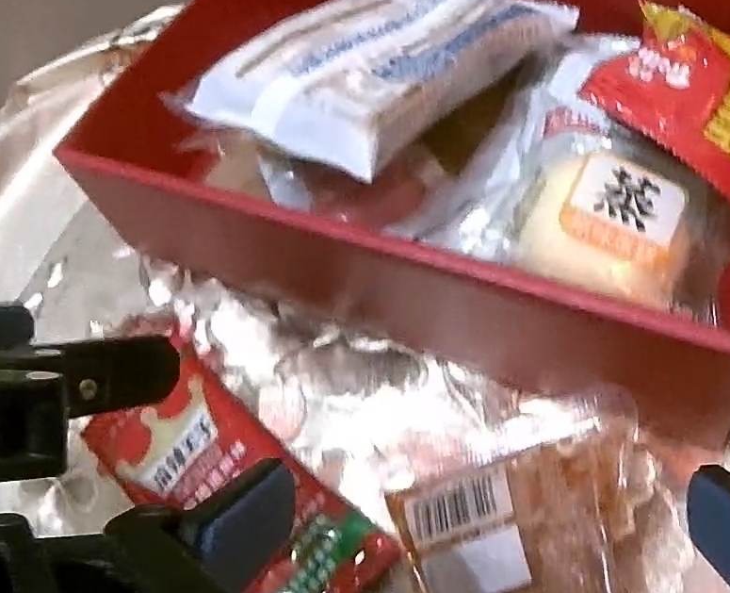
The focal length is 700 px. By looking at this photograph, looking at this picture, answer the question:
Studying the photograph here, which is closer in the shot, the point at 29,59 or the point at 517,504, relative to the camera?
the point at 517,504

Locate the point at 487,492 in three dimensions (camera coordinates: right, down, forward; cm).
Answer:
(3.6, 5.9, 20.5)

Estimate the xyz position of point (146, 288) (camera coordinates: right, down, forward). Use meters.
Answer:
(-0.104, -0.004, 0.324)

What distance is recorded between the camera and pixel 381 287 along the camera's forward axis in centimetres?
22.4

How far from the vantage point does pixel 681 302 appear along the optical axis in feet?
0.68

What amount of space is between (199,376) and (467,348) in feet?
0.36

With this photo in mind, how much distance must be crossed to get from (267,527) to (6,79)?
465 millimetres

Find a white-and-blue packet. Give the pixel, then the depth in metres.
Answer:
[384, 68], 0.251 metres

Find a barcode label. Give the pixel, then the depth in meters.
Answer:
(482,571), 0.194 meters

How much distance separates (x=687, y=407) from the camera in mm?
189

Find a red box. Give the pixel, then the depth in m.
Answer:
(573, 322), 0.182 m

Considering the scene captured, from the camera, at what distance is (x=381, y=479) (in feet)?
0.79

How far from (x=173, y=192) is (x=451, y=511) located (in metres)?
0.14

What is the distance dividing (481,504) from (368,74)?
0.503 ft

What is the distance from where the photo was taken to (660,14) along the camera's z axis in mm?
243

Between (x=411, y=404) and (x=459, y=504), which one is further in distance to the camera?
(x=411, y=404)

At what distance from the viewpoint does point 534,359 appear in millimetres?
213

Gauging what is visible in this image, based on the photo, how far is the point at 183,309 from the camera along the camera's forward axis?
0.31 m

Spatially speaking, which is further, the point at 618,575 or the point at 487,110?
the point at 487,110

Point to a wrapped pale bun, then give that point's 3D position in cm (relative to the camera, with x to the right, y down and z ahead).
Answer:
(621, 230), at (7.8, -2.1, 20.5)

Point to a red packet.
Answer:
(310,524)

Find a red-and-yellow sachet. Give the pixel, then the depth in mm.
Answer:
(704, 99), 215 mm

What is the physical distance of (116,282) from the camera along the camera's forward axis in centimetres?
33.3
